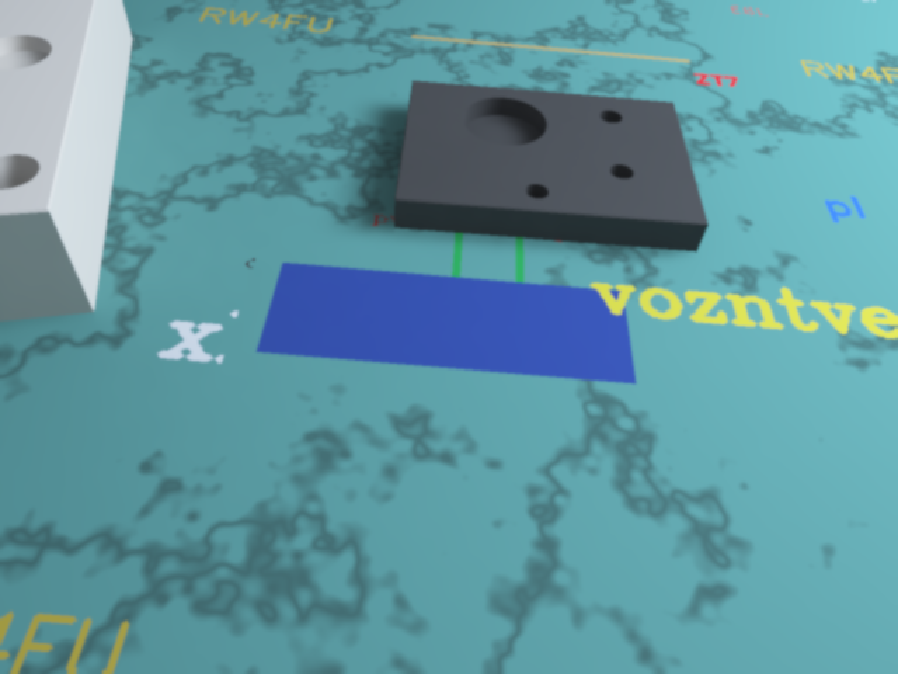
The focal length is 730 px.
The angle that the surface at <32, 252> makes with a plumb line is 0°.
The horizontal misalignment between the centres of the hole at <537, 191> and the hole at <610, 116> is 7.0 cm.
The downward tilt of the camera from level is 49°.
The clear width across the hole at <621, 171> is 1.0 cm.
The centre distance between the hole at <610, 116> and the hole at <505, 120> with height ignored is 5.0 cm.
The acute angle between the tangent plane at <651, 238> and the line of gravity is 0°.
